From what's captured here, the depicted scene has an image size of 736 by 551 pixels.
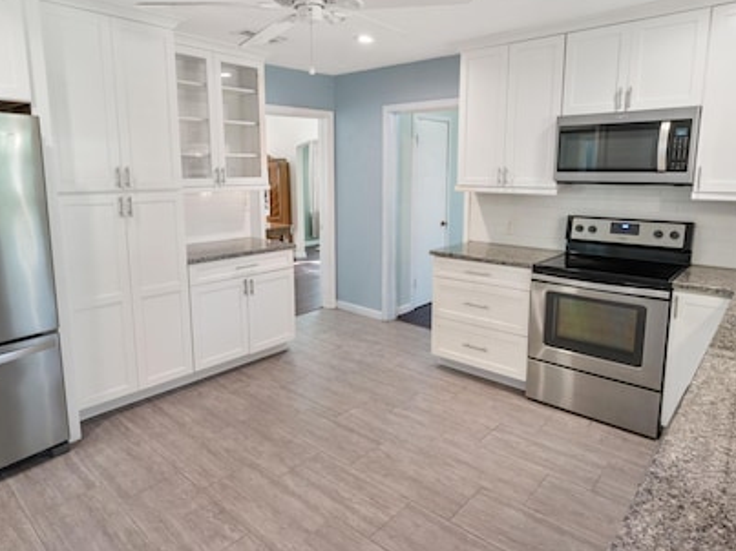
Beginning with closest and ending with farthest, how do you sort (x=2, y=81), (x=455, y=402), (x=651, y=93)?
(x=2, y=81), (x=651, y=93), (x=455, y=402)

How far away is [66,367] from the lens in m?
2.67

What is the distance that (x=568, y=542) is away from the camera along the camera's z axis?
2.09 m

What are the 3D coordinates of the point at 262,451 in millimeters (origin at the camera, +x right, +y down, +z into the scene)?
(-595, 981, 2740)

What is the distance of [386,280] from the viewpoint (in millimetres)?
4904

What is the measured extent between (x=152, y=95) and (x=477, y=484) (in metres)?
2.99

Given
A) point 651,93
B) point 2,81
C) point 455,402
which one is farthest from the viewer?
point 455,402

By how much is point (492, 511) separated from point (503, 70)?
2.81m

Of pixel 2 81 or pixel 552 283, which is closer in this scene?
pixel 2 81

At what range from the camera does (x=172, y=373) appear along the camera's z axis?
333 cm

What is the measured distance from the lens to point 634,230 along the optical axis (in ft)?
10.4

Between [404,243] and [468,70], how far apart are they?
6.59 ft

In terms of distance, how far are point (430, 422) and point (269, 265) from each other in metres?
1.76

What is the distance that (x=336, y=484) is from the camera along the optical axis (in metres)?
2.47

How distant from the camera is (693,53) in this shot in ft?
8.59

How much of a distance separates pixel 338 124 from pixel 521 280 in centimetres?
277

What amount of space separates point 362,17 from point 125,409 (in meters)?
2.96

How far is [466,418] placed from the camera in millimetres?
3071

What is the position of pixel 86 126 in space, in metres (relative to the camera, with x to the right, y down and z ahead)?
(-1.65, -0.88, 2.74)

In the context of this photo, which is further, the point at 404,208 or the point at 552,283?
the point at 404,208

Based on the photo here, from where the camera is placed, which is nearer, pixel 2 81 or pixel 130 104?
pixel 2 81

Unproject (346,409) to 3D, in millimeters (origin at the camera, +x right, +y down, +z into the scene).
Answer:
(-144, 874, 3196)

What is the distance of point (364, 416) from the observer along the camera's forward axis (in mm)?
3102
